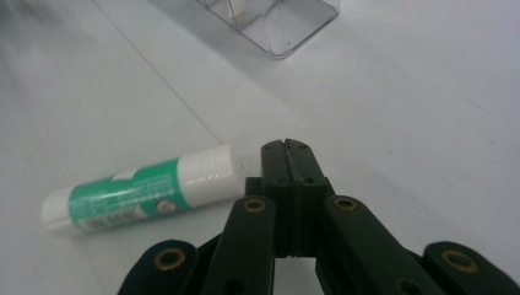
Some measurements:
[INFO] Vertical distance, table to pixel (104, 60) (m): 0.00
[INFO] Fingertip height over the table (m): 0.03
